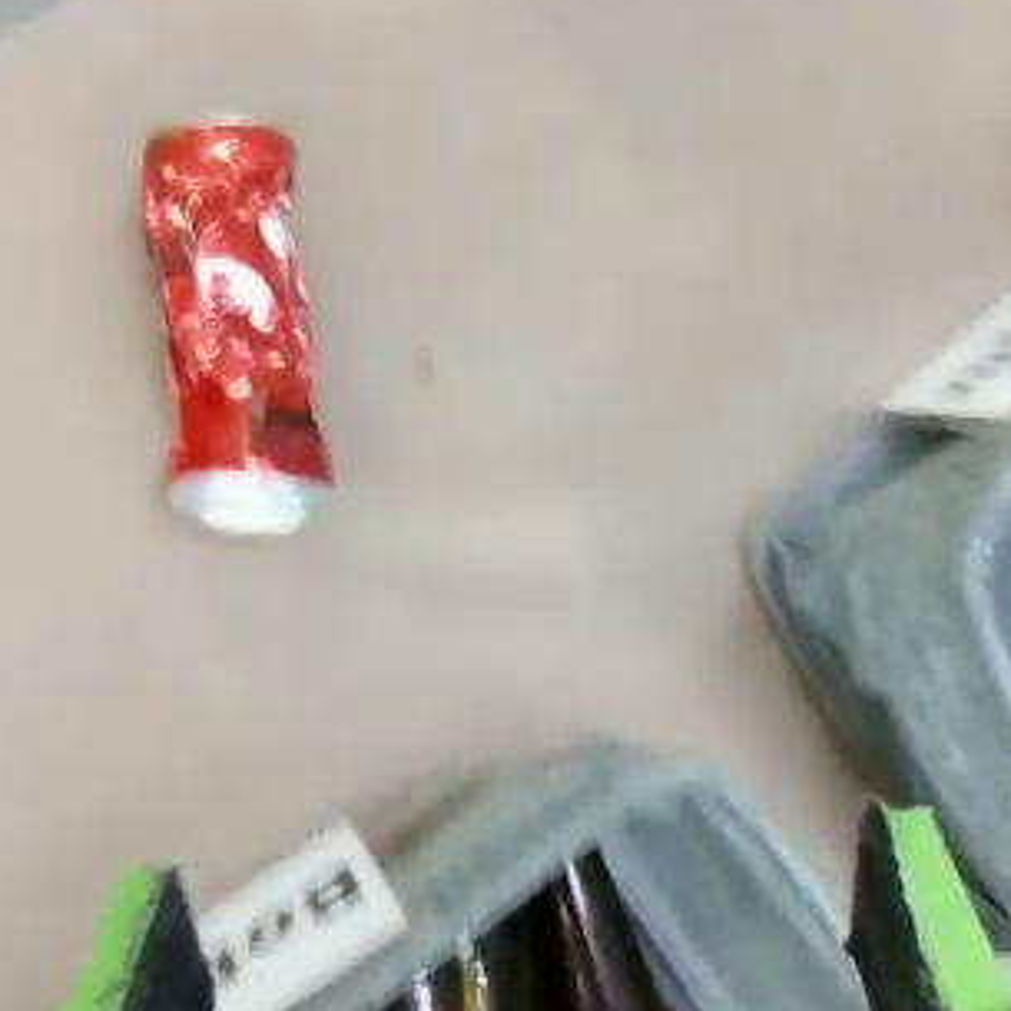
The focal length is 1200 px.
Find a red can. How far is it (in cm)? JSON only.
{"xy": [237, 323], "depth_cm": 35.2}
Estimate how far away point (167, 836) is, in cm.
36.7
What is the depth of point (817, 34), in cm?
44.9
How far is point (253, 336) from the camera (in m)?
0.35
